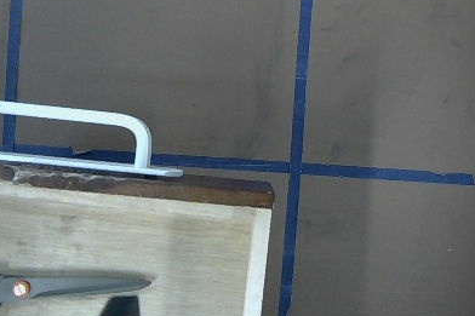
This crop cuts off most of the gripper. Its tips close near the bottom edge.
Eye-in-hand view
Where is the blade @ (5, 288) left-right relative to the gripper fingers, and how far, in cm? No need to be exact. Tell me briefly.
Probably 18cm to the left.
Determine if the end effector, advanced 30cm along its pointing direction, would still be short of the blade @ (5, 288).
no
